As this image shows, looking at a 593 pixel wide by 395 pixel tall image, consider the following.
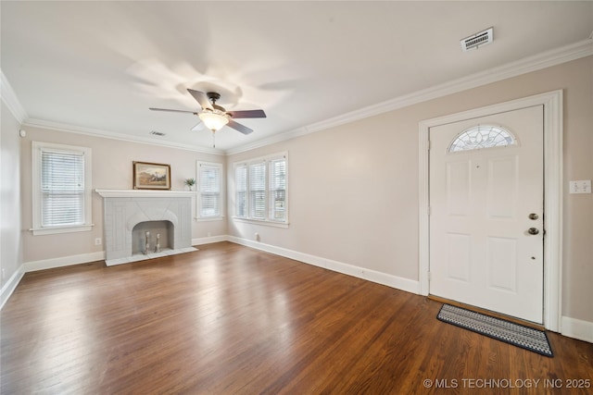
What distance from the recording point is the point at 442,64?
2.29 meters

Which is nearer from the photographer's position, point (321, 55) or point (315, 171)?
point (321, 55)

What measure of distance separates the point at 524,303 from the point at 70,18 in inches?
185

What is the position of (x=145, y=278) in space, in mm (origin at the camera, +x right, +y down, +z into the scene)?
(-2386, 1284, 3527)

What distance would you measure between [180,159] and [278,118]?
124 inches

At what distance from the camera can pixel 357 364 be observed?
1.74 m

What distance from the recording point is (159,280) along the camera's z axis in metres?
3.45

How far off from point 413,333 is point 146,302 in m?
3.03

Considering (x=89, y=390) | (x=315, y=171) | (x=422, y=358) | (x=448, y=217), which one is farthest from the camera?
(x=315, y=171)

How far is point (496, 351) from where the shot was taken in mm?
1882

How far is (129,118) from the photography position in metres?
3.82

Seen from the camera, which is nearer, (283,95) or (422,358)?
(422,358)

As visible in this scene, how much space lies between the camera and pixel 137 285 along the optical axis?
3.27 m

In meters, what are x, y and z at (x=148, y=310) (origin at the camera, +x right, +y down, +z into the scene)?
(-1.69, 1.29, 2.56)

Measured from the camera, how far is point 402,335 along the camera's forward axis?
210 centimetres

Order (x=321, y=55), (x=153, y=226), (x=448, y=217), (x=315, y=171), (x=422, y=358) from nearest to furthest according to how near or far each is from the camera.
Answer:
(x=422, y=358) → (x=321, y=55) → (x=448, y=217) → (x=315, y=171) → (x=153, y=226)

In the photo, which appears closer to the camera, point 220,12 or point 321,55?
point 220,12

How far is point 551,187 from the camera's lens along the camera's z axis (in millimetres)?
2123

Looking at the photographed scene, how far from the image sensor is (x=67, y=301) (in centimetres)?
275

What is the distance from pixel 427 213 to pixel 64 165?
615 cm

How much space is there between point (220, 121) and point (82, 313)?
266 cm

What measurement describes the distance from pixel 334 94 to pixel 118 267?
15.4 feet

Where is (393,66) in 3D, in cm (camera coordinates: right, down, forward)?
(100, -136, 232)
